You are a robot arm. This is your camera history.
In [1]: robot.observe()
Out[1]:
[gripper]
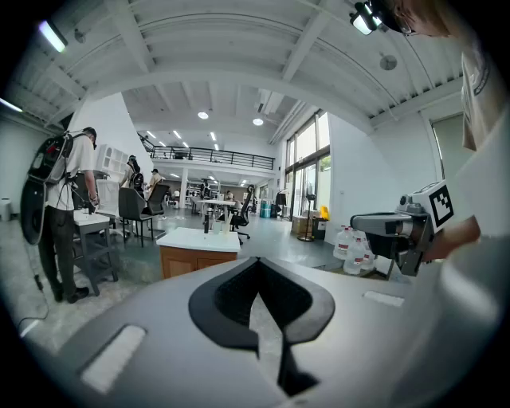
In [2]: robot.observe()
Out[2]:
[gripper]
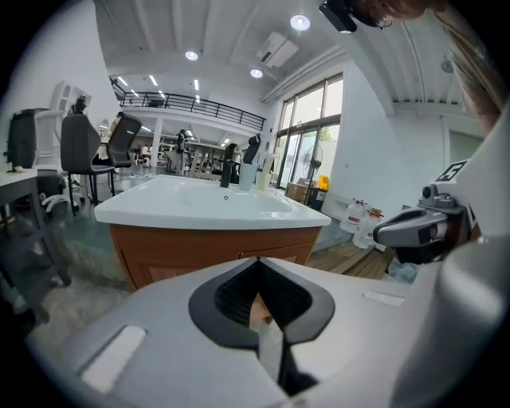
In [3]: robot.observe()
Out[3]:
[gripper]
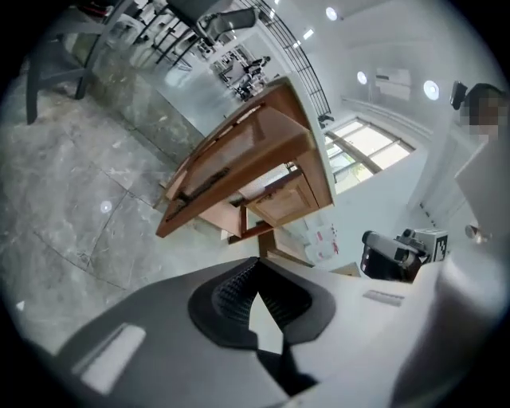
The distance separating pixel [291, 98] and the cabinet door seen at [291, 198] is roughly 0.38 m.
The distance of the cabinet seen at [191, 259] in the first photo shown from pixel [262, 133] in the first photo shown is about 7.41 m.
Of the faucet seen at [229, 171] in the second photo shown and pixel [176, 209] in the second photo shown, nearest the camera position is pixel [176, 209] in the second photo shown.
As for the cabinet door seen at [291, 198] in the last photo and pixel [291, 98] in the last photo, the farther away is the cabinet door seen at [291, 198] in the last photo.
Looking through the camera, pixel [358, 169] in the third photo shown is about 3.03 m away.
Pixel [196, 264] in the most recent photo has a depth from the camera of 0.57 m.
